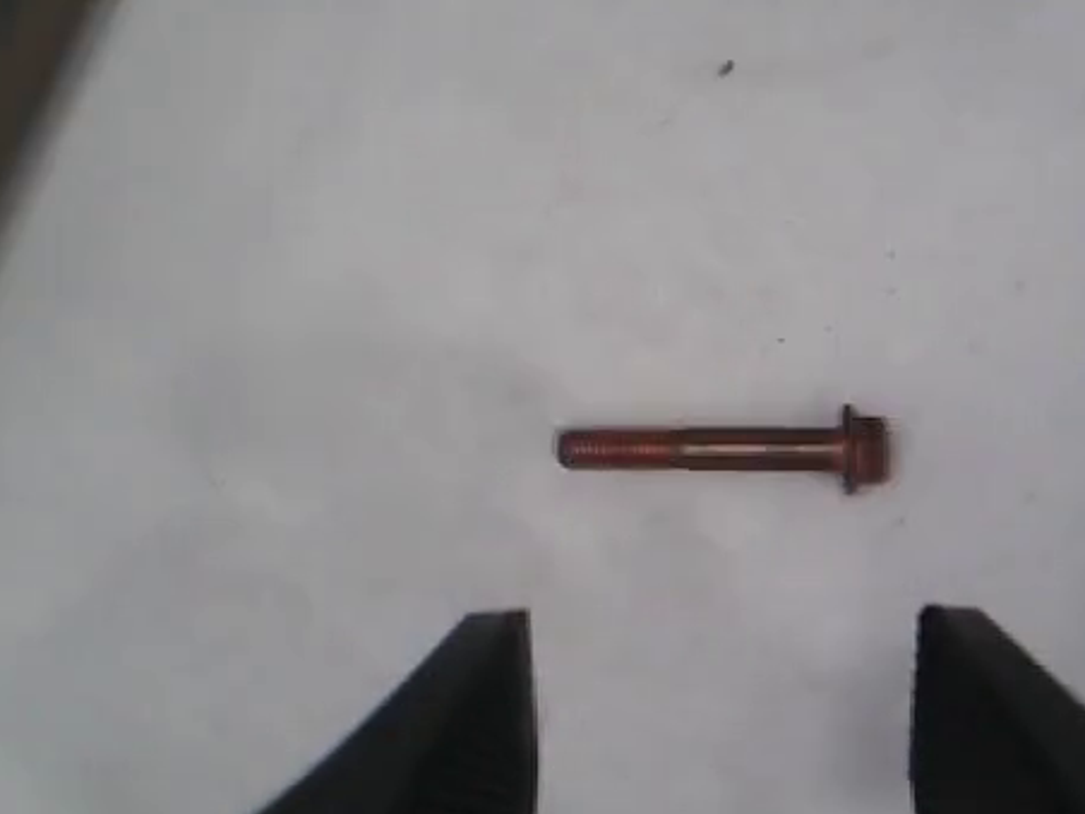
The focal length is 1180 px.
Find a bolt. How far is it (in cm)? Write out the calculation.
Position in the image: (721, 445)
Opposite edges: (558, 450), (891, 450)
Apparent size = 891 - 558 = 333 px
Physical size: about 7.3 cm
Depth = focal length * physical size / apparent size = 1180 * 7.3 / 333 = 25.9 cm
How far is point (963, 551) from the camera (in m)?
0.25
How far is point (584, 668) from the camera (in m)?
0.26
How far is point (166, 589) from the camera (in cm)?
27.9
